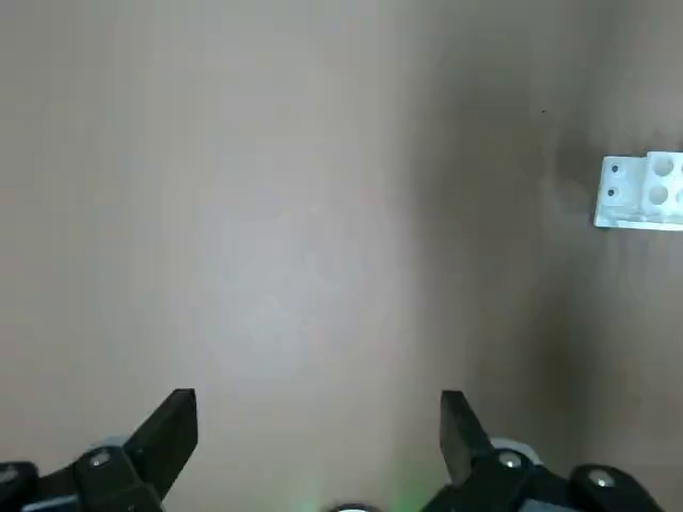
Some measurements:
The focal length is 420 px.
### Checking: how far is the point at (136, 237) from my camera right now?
625 millimetres

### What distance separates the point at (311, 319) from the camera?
641 millimetres

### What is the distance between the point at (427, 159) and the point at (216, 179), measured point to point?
308 millimetres

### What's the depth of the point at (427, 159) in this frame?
591 millimetres

